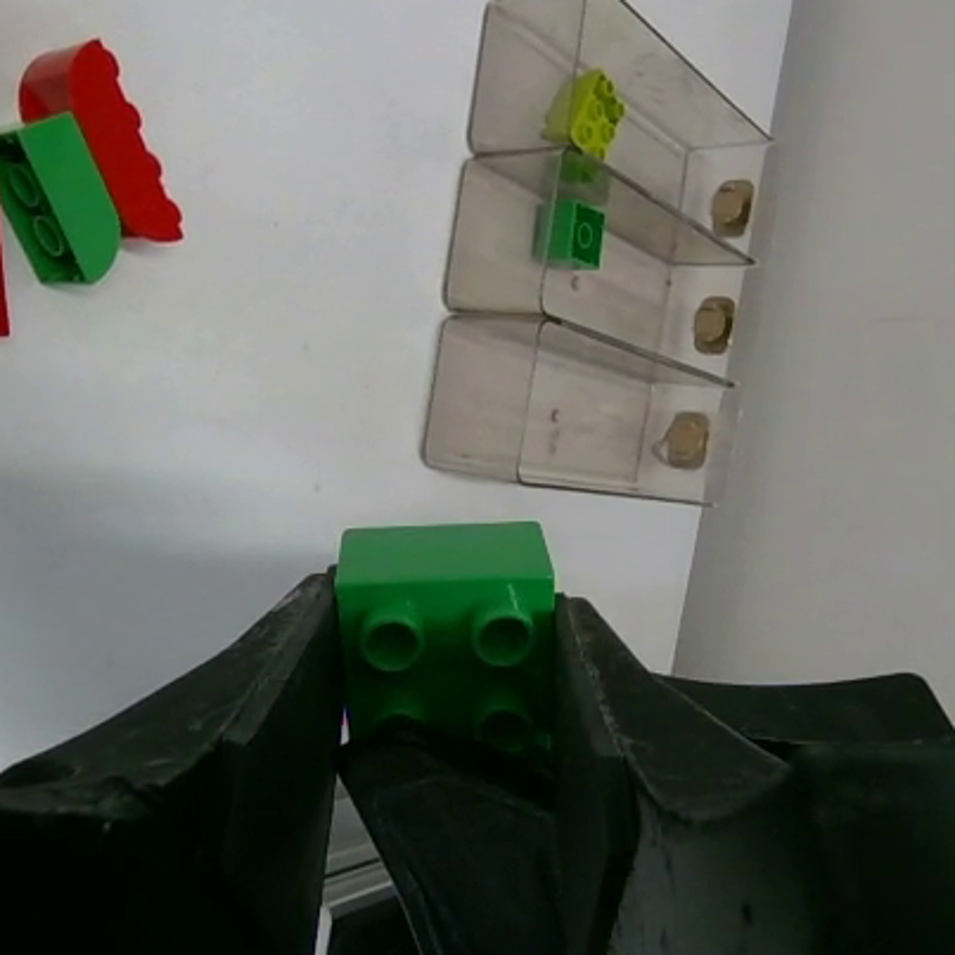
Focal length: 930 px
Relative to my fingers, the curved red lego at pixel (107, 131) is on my left.
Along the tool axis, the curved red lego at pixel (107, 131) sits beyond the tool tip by 18.6 centimetres.
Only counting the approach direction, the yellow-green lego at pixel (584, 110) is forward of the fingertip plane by 39.7 centimetres.
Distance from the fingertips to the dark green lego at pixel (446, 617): 1.6 centimetres.
